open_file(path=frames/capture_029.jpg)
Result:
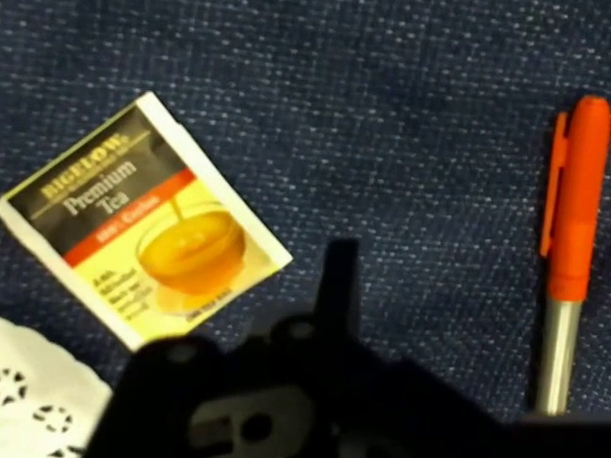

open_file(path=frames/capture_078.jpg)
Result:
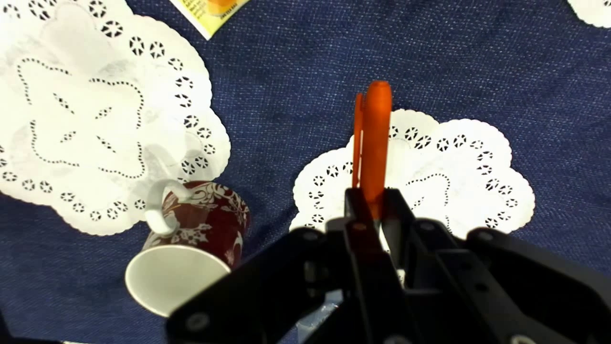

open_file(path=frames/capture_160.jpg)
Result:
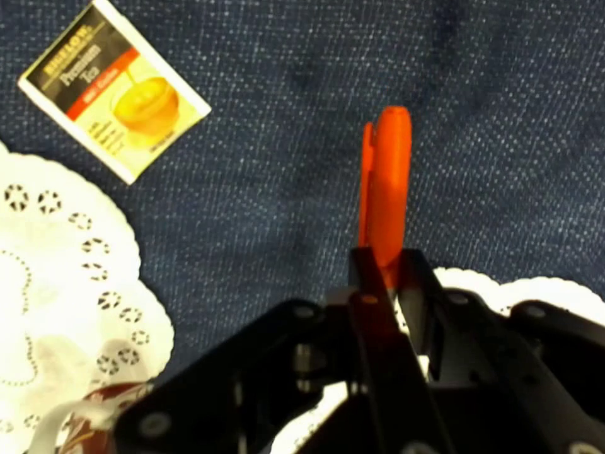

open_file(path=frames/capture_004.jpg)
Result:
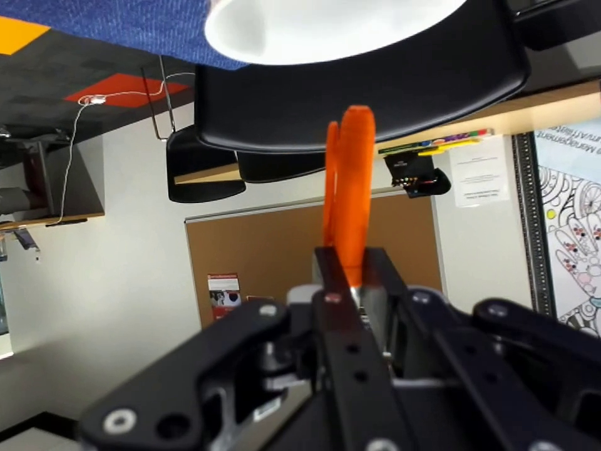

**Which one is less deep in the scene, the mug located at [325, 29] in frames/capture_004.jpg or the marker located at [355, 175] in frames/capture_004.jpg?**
The marker

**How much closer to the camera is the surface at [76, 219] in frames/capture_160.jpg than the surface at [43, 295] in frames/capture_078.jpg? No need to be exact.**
20cm

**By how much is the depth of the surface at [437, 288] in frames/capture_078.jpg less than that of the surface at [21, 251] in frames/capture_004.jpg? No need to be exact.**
442cm

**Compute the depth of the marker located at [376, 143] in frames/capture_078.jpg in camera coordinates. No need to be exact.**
15cm

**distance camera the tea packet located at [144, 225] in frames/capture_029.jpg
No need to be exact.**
20cm

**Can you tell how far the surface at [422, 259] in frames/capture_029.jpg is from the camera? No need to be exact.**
21cm

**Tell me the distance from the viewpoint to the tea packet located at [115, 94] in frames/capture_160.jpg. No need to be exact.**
21cm

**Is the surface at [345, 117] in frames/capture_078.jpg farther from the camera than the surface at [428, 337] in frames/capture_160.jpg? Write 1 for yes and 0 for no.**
1

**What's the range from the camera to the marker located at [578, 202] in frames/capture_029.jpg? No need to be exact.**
19cm

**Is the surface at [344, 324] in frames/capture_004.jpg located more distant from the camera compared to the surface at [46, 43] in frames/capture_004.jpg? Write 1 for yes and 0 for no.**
0

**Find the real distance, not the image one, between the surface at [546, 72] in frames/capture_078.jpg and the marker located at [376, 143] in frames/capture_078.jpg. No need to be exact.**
23cm

